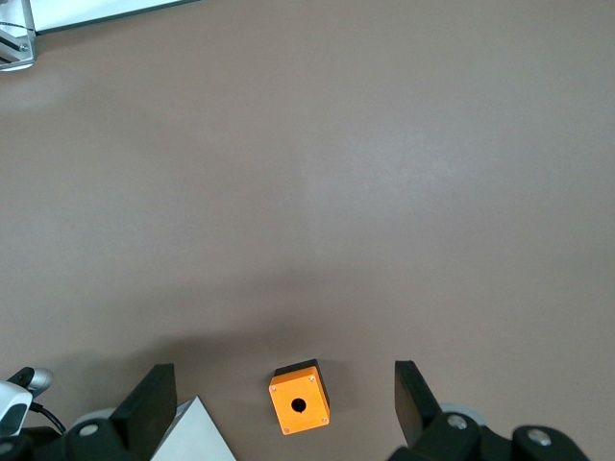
**i need the depth for the spot at pixel (x=53, y=66)
Use cm. Digits only.**
61.1

**Tell me the distance between the camera and the spot at pixel (x=513, y=423). Use cm. Digits only.**
58.2

**How far back from the lens is the spot at pixel (x=559, y=260) (cm)? Digits only.**
56.4

**how far apart the spot at pixel (x=415, y=253) and the spot at pixel (x=332, y=162)
Use cm. Digits only.**
19.2

**i need the depth for the spot at pixel (x=97, y=117)
Use cm. Digits only.**
60.8

**What's the distance from my viewpoint to the spot at pixel (x=332, y=162) (cm)? Digits only.**
58.4

